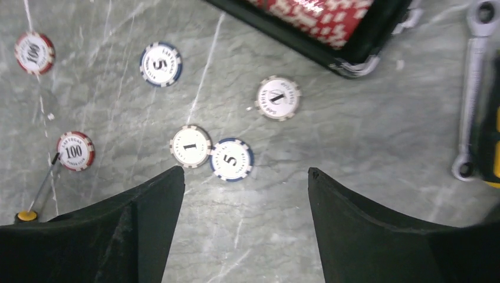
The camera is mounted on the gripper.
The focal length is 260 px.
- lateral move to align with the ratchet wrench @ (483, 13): right by 179 millimeters
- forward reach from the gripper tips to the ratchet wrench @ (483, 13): 116 millimeters
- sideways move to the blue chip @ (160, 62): left by 80 millimeters
